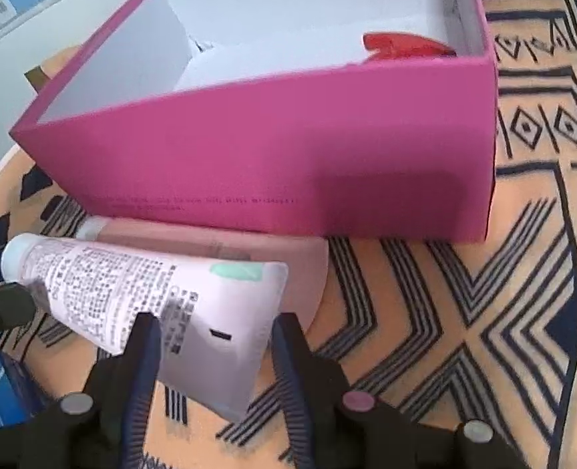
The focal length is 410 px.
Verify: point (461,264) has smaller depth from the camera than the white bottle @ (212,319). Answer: No.
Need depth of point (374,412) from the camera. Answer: About 75 mm.
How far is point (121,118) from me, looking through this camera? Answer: About 185 mm.
